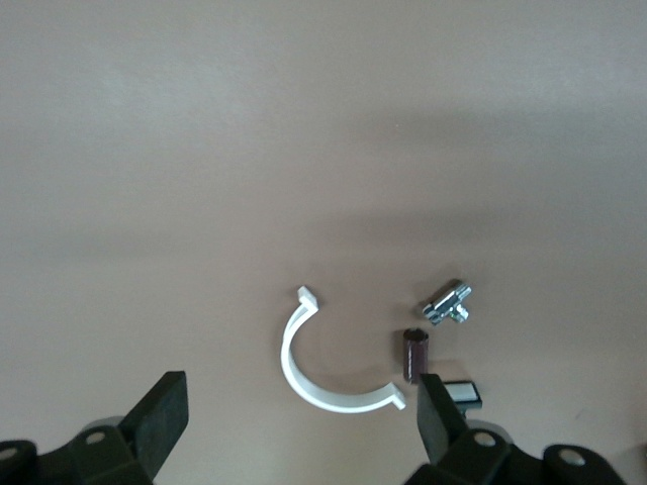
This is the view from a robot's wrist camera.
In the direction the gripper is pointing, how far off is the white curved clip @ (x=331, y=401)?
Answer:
31.1 centimeters.
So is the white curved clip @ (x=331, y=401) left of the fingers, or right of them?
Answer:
Right.
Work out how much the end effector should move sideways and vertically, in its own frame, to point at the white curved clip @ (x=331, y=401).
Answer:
1.5 centimeters right and 15.9 centimeters down.
